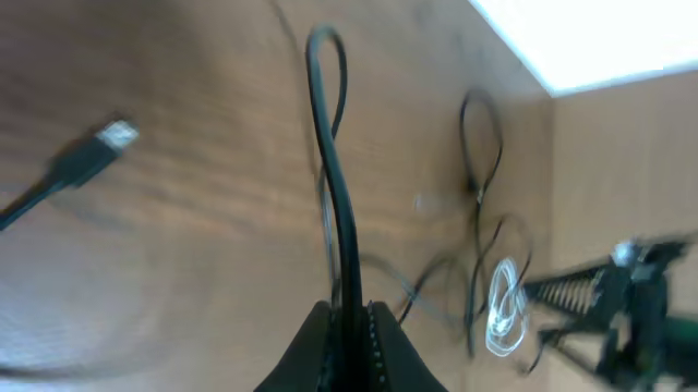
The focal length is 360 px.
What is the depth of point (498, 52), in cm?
57.0
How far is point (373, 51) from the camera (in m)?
0.345
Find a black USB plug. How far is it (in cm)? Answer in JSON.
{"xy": [83, 159], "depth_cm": 17.9}
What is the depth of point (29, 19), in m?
0.165
